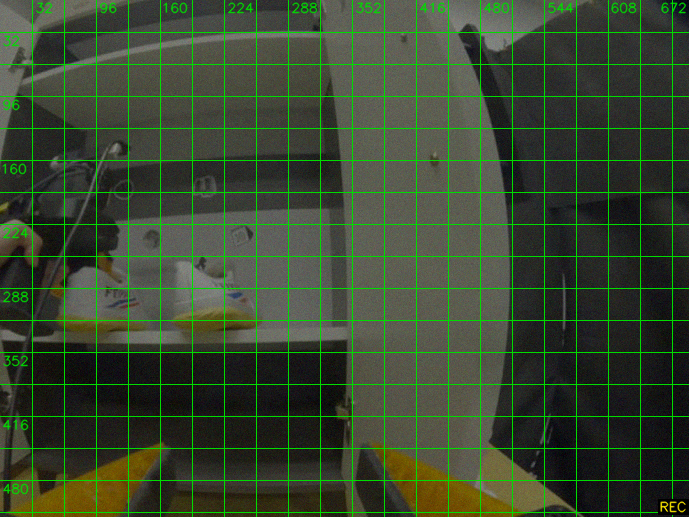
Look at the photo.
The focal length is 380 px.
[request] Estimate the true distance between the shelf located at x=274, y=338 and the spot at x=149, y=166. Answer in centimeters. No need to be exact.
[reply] 51
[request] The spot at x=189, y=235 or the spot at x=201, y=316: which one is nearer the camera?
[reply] spot at x=201, y=316
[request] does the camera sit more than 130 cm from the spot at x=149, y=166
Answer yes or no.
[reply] no
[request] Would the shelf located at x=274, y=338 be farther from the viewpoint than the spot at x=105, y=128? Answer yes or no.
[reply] no
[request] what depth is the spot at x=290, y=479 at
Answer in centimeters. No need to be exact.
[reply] 36
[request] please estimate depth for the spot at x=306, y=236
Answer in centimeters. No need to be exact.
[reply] 66
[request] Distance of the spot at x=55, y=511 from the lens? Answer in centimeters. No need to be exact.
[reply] 5
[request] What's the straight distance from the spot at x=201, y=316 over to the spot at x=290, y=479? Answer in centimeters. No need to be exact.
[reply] 25
